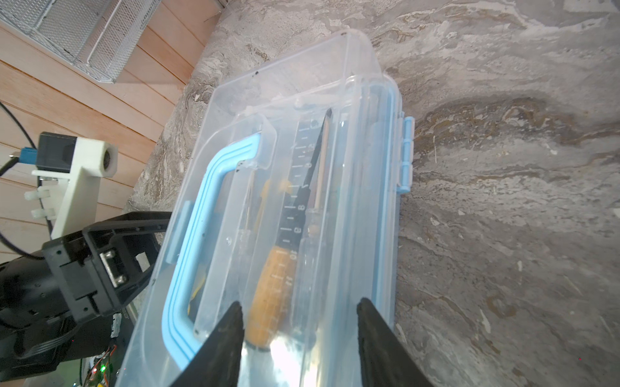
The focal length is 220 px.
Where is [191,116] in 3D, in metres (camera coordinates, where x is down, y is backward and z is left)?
(-0.159, -0.505, 0.241)

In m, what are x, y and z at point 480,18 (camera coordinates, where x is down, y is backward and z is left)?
(-0.158, -0.212, -0.183)

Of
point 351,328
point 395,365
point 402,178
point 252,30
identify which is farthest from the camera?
point 252,30

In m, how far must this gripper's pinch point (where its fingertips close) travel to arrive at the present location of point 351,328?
0.028

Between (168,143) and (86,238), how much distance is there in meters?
0.409

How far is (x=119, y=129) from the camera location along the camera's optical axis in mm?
575

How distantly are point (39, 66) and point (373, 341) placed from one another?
2.431ft

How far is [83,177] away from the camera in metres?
0.192

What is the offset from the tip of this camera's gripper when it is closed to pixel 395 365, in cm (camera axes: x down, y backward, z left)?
(-0.4, 3.3, -3.0)

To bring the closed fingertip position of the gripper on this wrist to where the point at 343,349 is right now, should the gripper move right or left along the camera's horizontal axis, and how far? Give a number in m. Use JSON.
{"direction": "right", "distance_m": 0.023}

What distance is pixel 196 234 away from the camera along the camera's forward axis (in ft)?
0.551

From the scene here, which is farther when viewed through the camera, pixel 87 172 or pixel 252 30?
pixel 252 30

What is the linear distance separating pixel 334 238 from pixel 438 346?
125mm

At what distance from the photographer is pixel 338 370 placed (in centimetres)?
9.4

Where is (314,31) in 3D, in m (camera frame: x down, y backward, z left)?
(-0.242, -0.353, -0.031)

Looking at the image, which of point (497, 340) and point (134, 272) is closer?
point (497, 340)

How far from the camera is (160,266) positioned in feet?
0.582

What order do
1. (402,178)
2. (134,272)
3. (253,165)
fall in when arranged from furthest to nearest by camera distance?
(134,272) > (253,165) > (402,178)

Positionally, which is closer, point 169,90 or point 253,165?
point 253,165

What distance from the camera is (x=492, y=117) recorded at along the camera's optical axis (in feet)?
0.592

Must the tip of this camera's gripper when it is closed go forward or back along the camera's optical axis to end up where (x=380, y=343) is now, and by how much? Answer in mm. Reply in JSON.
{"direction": "back", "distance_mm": 25}

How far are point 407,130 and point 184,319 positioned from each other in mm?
193

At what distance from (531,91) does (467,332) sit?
0.593 ft

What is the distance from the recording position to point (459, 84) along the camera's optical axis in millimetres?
203

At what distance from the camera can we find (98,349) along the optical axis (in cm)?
33.8

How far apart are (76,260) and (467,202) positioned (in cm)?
30.4

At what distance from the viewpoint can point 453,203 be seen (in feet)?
0.578
